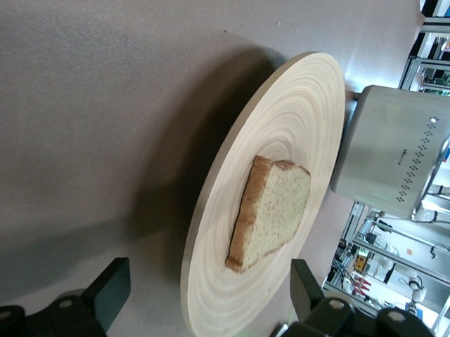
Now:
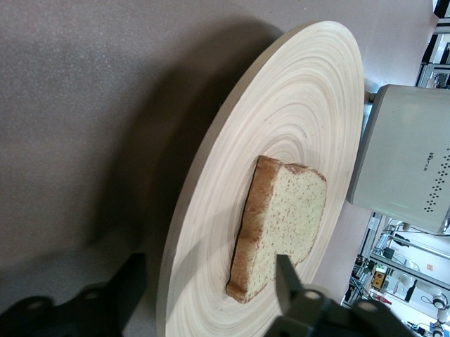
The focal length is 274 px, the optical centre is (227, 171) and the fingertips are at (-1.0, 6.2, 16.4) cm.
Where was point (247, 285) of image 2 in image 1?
[242, 259]
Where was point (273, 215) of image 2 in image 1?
[265, 204]
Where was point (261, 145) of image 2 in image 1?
[257, 147]
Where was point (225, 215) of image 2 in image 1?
[227, 204]
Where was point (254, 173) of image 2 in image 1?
[251, 170]
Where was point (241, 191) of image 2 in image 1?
[240, 184]
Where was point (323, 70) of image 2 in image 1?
[310, 86]
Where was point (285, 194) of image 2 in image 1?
[275, 187]
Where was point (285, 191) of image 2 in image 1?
[276, 184]
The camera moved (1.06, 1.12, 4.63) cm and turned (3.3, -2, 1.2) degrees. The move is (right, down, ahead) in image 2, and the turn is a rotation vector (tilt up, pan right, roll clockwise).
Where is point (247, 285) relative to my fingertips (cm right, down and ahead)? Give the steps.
Match in image 1: (242, 259)
Lens distortion: small
Corrected for the turn = (242, 259) rotated by (-3.3, 2, -1.2) degrees = (254, 277)
Disparity in y = 277 - 285 = -8 px, too small to triangulate
Depth ≈ 20.5 cm
Right of the camera = (x - centre x) * depth / focal length = (247 - 227) * 20.5 / 274 = 1.5 cm
Down from the camera = (y - centre y) * depth / focal length = (285 - 171) * 20.5 / 274 = 8.5 cm
Offset = (right, down, depth) - fingertips = (1.5, 8.5, 20.5) - (-1.0, 6.2, 16.4) = (2.5, 2.3, 4.1) cm
If I closed now, would that point be between the fingertips? no
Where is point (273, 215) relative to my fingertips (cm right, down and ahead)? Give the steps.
Match in image 1: (265, 204)
Lens distortion: small
Corrected for the turn = (265, 204) rotated by (-3.3, 2, -1.2) degrees = (276, 219)
Disparity in y = 219 - 215 = 4 px, too small to triangulate
Depth ≈ 21.0 cm
Right of the camera = (x - centre x) * depth / focal length = (273 - 227) * 21.0 / 274 = 3.5 cm
Down from the camera = (y - centre y) * depth / focal length = (215 - 171) * 21.0 / 274 = 3.4 cm
Offset = (right, down, depth) - fingertips = (3.5, 3.4, 21.0) - (-1.0, 6.2, 16.4) = (4.5, -2.8, 4.6) cm
If I closed now, would that point be between the fingertips? no
